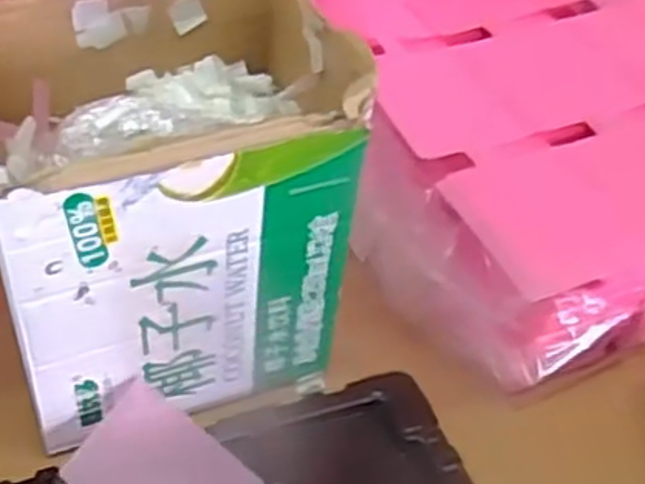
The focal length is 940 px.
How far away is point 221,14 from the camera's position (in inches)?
21.56

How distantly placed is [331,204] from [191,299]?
87 mm

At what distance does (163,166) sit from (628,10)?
384 millimetres

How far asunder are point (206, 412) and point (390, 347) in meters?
0.14

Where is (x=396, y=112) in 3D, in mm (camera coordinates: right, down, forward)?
(42, -76, 569)

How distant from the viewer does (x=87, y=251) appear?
426mm

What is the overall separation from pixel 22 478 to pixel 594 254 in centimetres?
32.8

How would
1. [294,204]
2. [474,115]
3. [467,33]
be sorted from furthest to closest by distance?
[467,33]
[474,115]
[294,204]

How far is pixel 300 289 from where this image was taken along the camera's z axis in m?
0.52

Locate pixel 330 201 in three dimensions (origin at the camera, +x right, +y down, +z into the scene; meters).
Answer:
(0.003, -0.020, 0.475)

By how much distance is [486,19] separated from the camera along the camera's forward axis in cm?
64.7

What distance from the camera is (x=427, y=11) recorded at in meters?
0.65

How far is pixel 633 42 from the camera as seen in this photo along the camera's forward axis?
25.22 inches

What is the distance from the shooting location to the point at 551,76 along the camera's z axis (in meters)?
0.61

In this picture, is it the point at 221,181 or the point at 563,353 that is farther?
the point at 563,353

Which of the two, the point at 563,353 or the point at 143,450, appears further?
the point at 563,353

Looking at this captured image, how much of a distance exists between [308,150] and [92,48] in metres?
0.15

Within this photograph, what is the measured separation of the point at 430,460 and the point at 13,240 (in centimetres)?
28.2

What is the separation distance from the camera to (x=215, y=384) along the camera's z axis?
1.816ft

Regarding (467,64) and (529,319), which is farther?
(467,64)

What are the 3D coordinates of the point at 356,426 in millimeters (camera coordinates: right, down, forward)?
(19, 109, 567)

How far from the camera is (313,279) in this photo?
0.52 meters

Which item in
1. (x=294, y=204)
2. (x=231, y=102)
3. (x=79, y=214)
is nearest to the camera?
(x=79, y=214)
